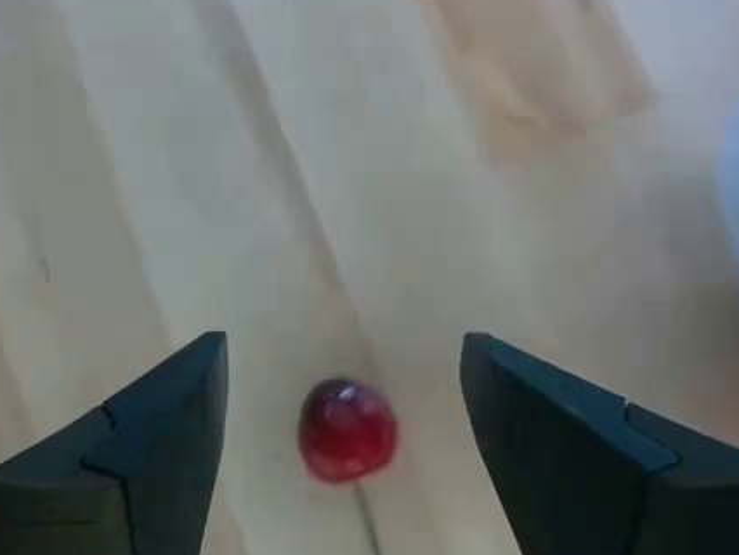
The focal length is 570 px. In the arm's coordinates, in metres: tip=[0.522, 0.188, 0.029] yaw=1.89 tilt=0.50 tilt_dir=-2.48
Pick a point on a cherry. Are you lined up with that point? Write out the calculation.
Cherry: pixel (347, 430)
Going straight down, the gripper lands at: (370, 350)
Gap right in the image ≈ -0.003 m
Gap up in the image ≈ -0.016 m
Image right, in the arm's axes = (cos(yaw), sin(yaw)) = (cos(1.89), sin(1.89)) = (-0.314, 0.949)
Image up, in the arm's axes = (-sin(yaw), cos(yaw)) = (-0.949, -0.314)
Move = gap right · image right + gap up · image up = -0.003 · (-0.314, 0.949) + (-0.016) · (-0.949, -0.314) = (0.016, 0.002) m
New position = tip + move = (0.522, 0.188) + (0.016, 0.002) = (0.538, 0.190) m
Length of the move = √(0.016² + 0.002²) = 0.016 m
Lined up (within 0.02 m)? 0.016 < 0.02, so yes
